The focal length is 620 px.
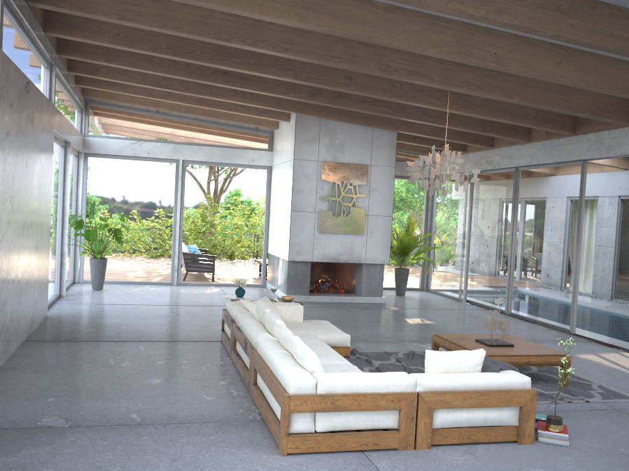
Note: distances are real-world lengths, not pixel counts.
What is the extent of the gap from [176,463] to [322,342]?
2.75 m

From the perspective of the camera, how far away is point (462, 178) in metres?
6.40

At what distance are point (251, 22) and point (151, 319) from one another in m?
4.48

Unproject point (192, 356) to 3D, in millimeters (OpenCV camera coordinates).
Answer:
(-1371, 1359, 6882)

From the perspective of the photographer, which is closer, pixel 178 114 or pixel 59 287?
pixel 59 287

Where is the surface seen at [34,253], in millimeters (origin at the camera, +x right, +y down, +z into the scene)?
(-3475, 229, 7608)

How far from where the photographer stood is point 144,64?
357 inches

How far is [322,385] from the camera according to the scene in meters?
4.28

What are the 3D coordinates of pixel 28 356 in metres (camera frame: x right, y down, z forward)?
(-3.02, 1.28, 6.48)

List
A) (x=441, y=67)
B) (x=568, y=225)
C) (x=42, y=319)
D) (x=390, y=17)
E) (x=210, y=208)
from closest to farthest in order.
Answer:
(x=390, y=17)
(x=441, y=67)
(x=42, y=319)
(x=568, y=225)
(x=210, y=208)

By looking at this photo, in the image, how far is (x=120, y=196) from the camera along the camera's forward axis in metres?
12.8

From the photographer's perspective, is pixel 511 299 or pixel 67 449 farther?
pixel 511 299

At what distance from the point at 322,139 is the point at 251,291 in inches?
138

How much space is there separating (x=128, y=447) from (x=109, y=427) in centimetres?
43

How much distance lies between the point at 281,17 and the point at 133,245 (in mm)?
8088

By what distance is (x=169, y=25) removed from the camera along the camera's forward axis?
6888 mm

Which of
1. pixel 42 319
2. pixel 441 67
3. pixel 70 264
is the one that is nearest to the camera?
pixel 441 67

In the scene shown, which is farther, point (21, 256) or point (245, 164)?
point (245, 164)

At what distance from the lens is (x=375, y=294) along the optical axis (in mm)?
12244

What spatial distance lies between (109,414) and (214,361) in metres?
1.95

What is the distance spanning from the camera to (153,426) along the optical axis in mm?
4618

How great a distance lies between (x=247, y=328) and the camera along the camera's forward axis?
6.07 metres

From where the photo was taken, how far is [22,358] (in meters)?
6.41
